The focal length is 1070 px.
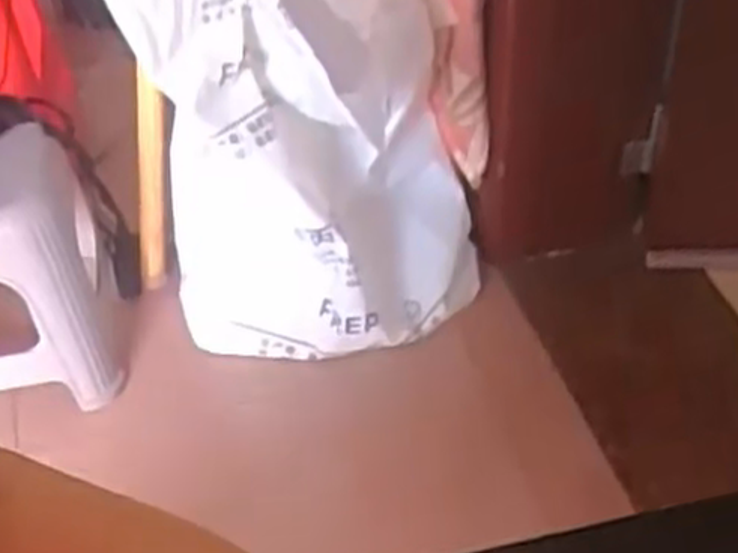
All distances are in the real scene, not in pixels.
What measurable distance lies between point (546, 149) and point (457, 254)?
195mm

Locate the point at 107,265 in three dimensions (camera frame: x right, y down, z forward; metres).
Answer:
(-0.376, -0.016, 1.537)

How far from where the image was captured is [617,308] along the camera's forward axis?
1.680m

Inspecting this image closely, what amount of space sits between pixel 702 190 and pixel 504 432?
0.455 m

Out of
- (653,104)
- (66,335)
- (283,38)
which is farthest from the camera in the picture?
(653,104)

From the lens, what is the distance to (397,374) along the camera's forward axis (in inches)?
62.81

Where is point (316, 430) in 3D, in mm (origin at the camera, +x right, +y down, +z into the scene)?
(-76, 221, 1543)

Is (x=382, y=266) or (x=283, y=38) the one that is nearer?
(x=283, y=38)

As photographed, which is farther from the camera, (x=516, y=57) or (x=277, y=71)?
(x=516, y=57)

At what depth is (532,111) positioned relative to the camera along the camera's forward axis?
4.857 feet

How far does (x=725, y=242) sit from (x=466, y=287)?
399 mm

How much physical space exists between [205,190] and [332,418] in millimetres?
397

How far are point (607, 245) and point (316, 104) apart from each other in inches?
22.93

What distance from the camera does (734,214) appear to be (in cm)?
158.0

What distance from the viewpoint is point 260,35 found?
48.57 inches

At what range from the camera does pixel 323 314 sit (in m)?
1.437

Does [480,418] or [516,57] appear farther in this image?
[480,418]

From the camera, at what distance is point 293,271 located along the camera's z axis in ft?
4.594

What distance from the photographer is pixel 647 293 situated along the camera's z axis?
5.439ft

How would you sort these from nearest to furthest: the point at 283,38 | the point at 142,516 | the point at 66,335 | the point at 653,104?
the point at 142,516 < the point at 283,38 < the point at 66,335 < the point at 653,104

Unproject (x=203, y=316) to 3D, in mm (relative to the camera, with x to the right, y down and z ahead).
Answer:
(-229, 55, 1484)

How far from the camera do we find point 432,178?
60.39 inches

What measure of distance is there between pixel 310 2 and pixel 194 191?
1.022 ft
